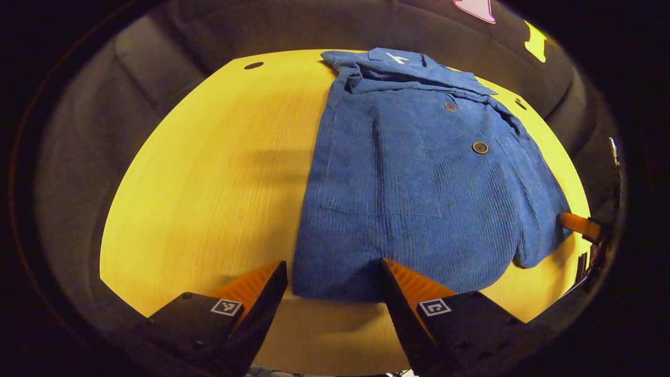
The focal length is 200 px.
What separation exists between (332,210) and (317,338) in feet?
0.40

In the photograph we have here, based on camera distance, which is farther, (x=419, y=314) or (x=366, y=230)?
(x=366, y=230)

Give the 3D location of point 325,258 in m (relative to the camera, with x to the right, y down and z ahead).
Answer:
(-0.007, 0.061, 0.141)

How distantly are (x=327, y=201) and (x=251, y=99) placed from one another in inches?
10.23

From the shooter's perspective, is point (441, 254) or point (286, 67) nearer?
point (441, 254)

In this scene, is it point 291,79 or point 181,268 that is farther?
point 291,79

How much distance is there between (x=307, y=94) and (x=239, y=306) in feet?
1.02

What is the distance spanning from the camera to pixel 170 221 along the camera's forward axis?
161 mm

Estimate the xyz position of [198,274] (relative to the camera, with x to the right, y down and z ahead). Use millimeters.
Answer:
(-127, 90, 133)

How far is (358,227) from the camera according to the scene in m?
0.15

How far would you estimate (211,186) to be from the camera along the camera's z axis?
0.19 meters

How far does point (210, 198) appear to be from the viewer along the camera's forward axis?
0.18 metres

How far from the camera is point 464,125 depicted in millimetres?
233

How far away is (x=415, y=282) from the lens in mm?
97

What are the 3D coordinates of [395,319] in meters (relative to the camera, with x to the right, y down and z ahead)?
(0.036, 0.086, 0.087)

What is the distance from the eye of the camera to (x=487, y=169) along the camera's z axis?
0.595 ft

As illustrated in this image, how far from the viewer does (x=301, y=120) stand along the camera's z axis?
0.782 feet

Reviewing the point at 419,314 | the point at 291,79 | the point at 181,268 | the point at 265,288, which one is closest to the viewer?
the point at 419,314

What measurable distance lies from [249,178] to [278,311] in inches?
5.76

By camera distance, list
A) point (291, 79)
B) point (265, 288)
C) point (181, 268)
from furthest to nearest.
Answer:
point (291, 79) > point (181, 268) > point (265, 288)

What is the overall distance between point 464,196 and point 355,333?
0.17 metres

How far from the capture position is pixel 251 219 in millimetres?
164

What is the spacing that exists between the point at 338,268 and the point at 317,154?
0.421 feet
